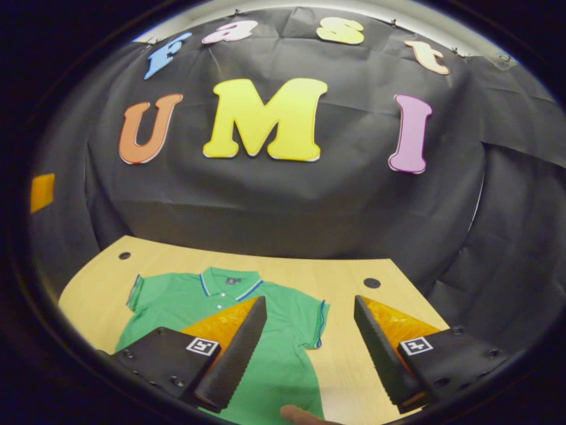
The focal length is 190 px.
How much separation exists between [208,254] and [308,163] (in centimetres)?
47.4

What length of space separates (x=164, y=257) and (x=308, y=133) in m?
0.650

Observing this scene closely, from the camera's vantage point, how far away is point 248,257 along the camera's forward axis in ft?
2.055

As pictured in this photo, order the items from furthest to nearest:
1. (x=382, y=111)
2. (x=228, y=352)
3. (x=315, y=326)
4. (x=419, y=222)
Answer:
(x=419, y=222)
(x=382, y=111)
(x=315, y=326)
(x=228, y=352)

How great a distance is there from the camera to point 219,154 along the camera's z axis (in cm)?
52.8

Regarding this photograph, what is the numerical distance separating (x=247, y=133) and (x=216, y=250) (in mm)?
451

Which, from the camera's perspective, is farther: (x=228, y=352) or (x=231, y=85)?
(x=231, y=85)

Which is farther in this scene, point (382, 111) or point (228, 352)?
point (382, 111)

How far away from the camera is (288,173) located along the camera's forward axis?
534mm

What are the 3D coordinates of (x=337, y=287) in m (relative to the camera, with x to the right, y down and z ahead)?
(0.149, 0.242, 0.478)

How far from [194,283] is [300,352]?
34.1 cm

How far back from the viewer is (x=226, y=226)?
0.598m

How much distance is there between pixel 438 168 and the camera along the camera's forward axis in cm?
48.4

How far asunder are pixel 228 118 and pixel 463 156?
2.869 ft

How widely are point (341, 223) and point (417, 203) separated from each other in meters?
0.297

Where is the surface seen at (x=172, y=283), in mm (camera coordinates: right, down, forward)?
(-316, 215, 422)

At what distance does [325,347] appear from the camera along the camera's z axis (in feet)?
0.894

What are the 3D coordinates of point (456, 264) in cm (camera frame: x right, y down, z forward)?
(78.2, 26.8, 55.1)

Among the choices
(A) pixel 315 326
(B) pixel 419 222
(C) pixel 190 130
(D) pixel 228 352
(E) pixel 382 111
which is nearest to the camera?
(D) pixel 228 352

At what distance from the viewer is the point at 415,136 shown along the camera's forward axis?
458 millimetres

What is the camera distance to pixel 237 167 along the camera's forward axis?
1.760ft

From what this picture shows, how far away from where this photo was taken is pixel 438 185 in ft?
1.657

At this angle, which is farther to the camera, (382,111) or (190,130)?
(190,130)
